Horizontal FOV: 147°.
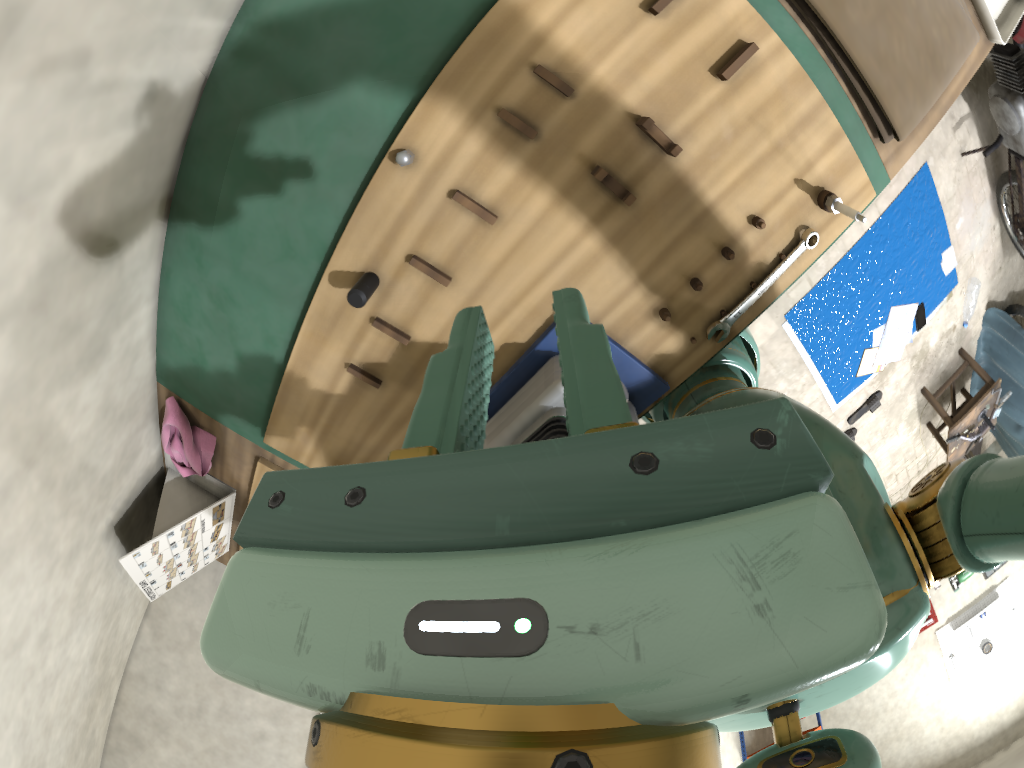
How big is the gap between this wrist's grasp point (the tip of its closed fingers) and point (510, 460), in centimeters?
9.3

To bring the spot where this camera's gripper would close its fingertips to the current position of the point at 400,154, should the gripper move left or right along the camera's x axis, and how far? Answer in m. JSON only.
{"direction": "left", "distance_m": 0.097}

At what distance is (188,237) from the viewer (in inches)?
13.56

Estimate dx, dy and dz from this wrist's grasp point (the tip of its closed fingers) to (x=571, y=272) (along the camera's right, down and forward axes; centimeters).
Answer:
(5.3, -8.2, 21.6)

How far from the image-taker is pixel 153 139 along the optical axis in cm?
22.8

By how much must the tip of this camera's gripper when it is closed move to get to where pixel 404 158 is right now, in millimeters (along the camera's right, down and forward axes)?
(-93, -163, 136)

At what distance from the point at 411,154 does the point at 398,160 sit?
13 millimetres

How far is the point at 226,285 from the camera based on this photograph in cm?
38.8

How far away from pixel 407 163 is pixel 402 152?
11 millimetres

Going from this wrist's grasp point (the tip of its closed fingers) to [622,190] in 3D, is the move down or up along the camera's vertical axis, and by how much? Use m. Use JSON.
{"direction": "up", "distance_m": 0.139}

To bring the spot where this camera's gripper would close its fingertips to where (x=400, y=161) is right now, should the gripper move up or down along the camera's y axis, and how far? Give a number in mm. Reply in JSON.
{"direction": "up", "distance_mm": 161}

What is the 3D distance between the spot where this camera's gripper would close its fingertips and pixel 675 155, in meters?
0.24

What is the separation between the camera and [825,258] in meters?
1.09

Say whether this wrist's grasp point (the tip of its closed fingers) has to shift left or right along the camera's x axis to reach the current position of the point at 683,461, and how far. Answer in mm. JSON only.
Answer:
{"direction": "right", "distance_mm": 23}

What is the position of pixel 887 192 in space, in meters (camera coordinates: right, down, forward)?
(1.391, -0.709, 0.881)

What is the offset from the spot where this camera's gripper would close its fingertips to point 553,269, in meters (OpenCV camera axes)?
(0.035, -0.084, 0.215)

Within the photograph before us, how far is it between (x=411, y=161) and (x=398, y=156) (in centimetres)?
1.4

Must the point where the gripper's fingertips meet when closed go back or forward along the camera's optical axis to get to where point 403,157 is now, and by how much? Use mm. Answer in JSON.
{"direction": "forward", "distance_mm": 135}

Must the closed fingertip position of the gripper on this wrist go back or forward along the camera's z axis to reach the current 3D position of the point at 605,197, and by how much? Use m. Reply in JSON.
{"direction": "forward", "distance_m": 0.168}

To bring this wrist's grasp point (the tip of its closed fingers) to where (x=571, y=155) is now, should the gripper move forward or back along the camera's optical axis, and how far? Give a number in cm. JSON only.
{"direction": "forward", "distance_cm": 14.6}
